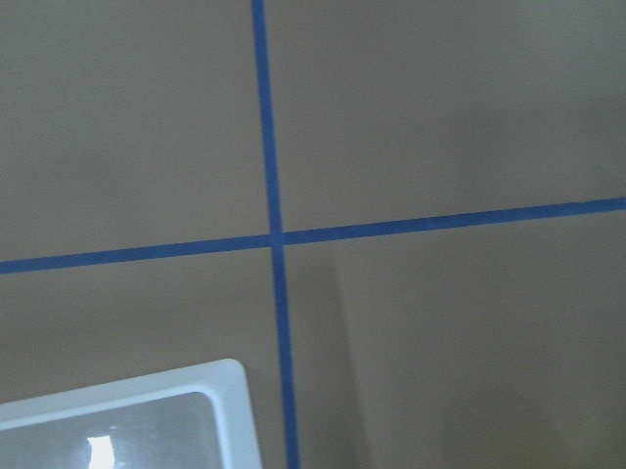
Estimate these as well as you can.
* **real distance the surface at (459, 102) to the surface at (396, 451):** 10.7 inches
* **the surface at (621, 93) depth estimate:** 13.6 inches
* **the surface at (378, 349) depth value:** 13.7 inches
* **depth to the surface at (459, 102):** 13.8 inches
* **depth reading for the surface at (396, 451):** 13.6 inches
